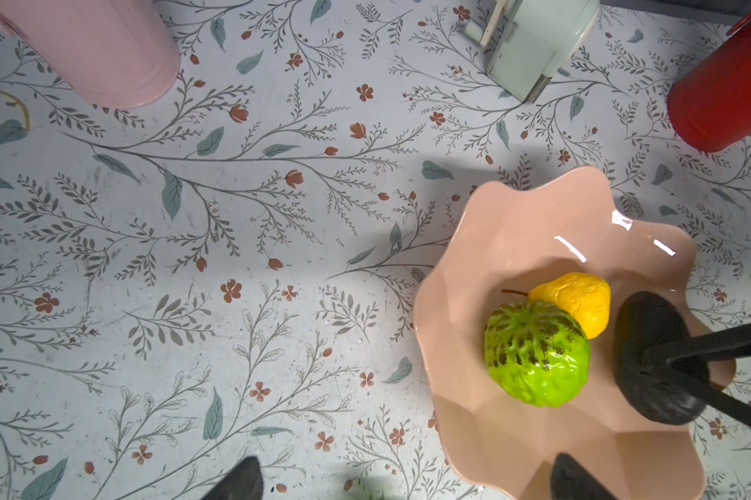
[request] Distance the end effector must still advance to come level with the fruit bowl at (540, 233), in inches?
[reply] Around 8.3 inches.
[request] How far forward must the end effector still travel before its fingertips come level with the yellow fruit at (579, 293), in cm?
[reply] Around 15.9 centimeters.
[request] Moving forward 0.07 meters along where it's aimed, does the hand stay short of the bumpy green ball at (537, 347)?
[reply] Yep.
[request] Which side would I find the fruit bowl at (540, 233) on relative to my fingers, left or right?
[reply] Right.
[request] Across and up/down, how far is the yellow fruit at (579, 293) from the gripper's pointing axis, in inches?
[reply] Right: 5.4 inches, down: 1.1 inches.
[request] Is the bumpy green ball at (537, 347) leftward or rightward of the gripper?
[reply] Right.
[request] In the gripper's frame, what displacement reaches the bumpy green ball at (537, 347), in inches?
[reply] Right: 3.6 inches, down: 1.7 inches, forward: 4.6 inches.
